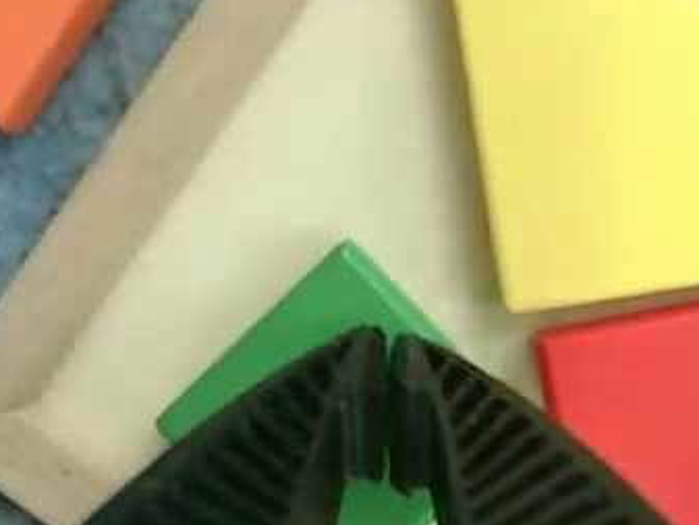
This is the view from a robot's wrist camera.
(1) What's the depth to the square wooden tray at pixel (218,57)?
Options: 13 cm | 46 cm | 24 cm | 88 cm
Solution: 13 cm
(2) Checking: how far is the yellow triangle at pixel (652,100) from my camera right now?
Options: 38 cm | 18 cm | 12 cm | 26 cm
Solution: 12 cm
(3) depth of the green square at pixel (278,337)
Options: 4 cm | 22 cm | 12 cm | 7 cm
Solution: 12 cm
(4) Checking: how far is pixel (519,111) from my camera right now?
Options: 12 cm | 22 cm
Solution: 12 cm
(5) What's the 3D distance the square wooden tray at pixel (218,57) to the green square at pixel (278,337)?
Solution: 4 cm
